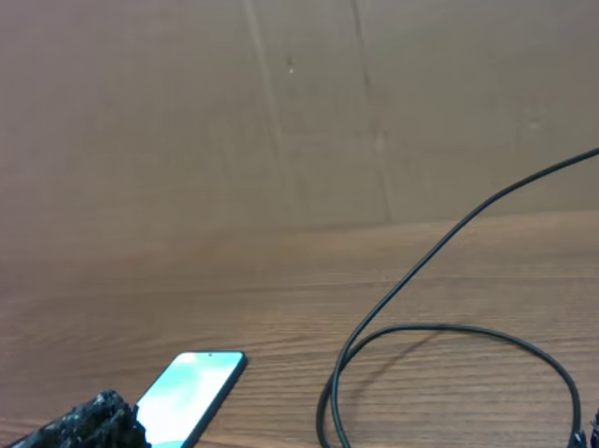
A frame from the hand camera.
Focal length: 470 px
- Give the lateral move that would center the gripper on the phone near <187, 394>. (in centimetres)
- left by 15 cm
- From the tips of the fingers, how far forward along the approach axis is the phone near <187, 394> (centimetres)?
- ~23 cm
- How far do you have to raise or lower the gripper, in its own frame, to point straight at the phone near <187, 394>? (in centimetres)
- down by 20 cm
